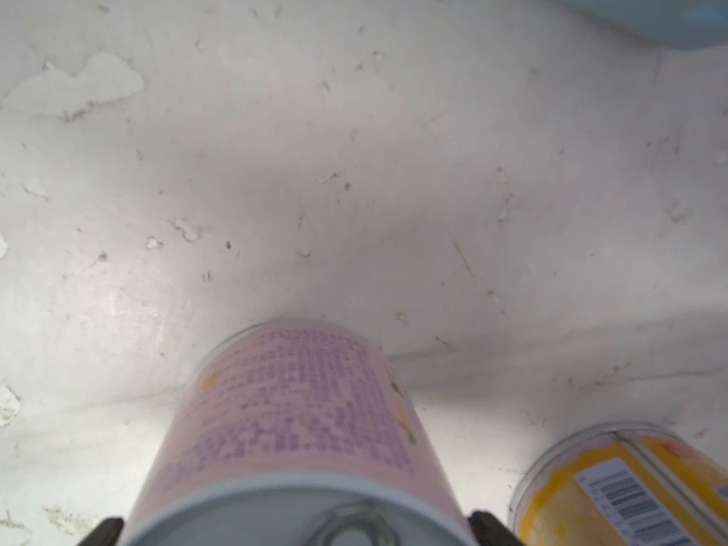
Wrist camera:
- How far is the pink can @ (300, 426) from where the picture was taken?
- Around 0.071 meters.
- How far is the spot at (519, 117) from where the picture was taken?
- Around 0.114 meters.
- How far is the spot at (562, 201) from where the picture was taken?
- Around 0.122 meters.
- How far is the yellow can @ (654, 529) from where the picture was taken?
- Around 0.113 meters.
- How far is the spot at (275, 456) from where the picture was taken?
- Around 0.064 meters.
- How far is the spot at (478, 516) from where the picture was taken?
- Around 0.092 meters.
